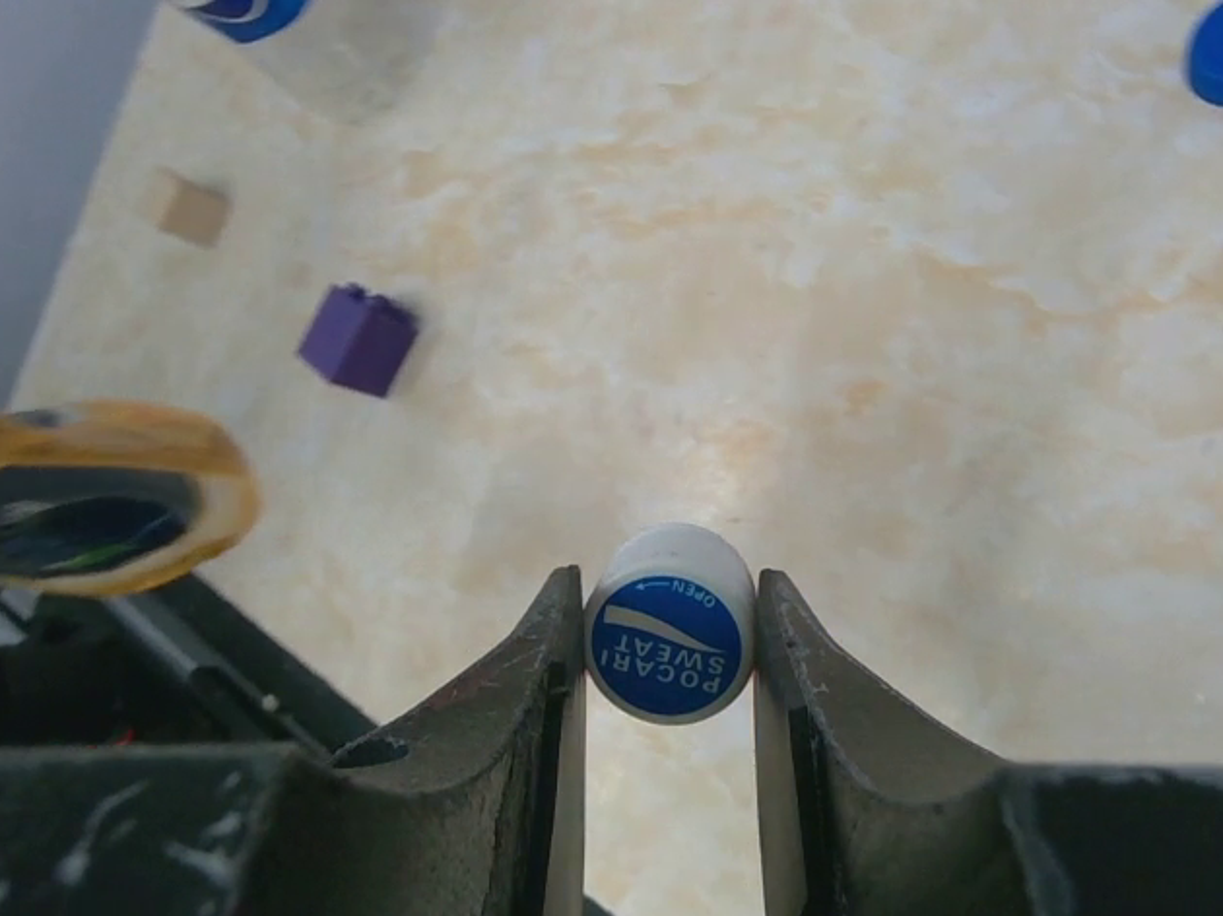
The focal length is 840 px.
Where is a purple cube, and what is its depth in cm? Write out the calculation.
Location: (360, 340)
Opposite edges: (336, 386), (379, 296)
Size in the image = √((379 - 336)² + (386 - 296)²) = 100 px
Actual size ≈ 4.5 cm
Distance from the camera = focal length × actual size / size in the image = 840 × 4.5 / 100 = 37.8 cm
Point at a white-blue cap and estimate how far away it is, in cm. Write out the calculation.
Location: (668, 651)
Opposite edges: (669, 524), (669, 724)
Size in the image = 724 - 524 = 200 px
Actual size ≈ 3.3 cm
Distance from the camera = focal length × actual size / size in the image = 840 × 3.3 / 200 = 13.9 cm
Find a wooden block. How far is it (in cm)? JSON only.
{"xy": [187, 208], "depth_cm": 47.6}
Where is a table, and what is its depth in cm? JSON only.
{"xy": [969, 387], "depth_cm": 27.4}
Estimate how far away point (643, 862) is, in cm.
30.3
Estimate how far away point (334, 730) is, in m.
0.389
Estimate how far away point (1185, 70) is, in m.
0.258
